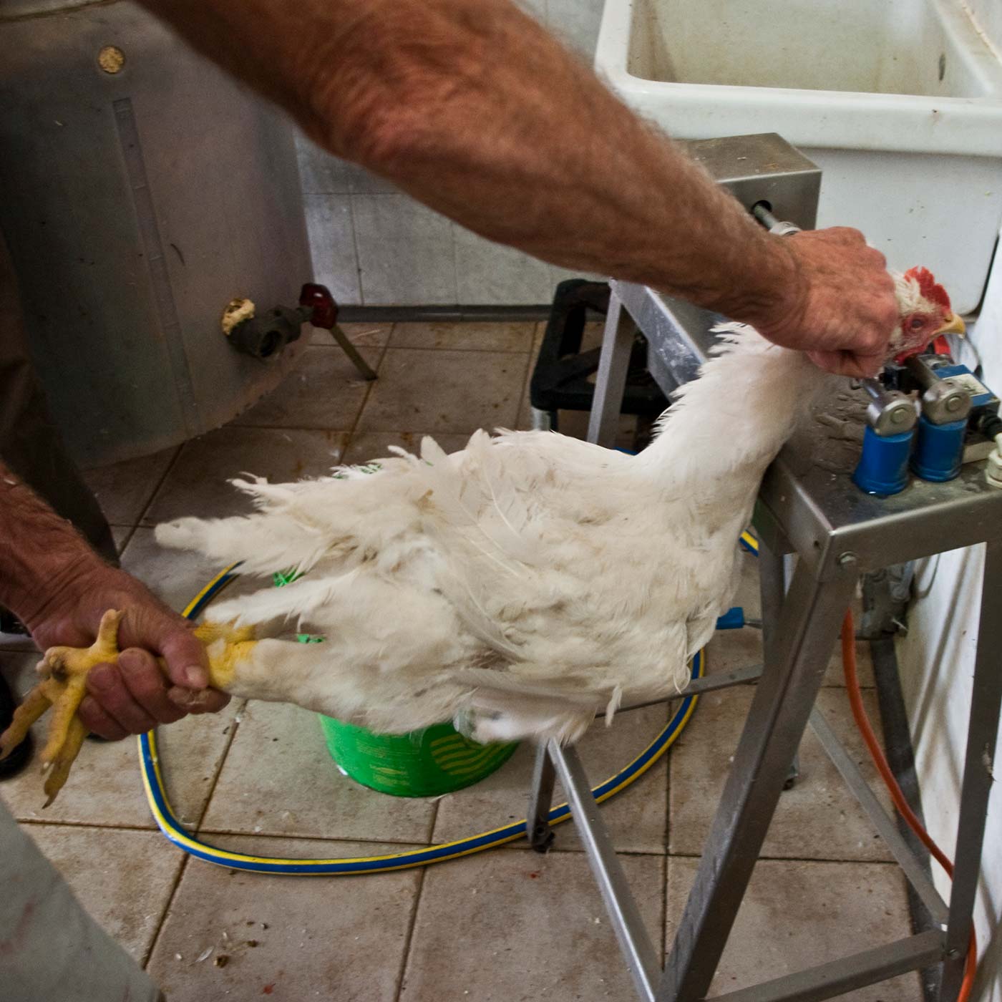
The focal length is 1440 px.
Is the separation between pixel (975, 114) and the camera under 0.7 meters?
No

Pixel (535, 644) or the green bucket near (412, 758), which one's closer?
Pixel (535, 644)

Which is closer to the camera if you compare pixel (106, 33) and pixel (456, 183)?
Pixel (456, 183)

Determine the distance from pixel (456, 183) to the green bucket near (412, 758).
About 0.96 meters

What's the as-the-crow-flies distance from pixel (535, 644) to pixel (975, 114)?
About 0.77 meters

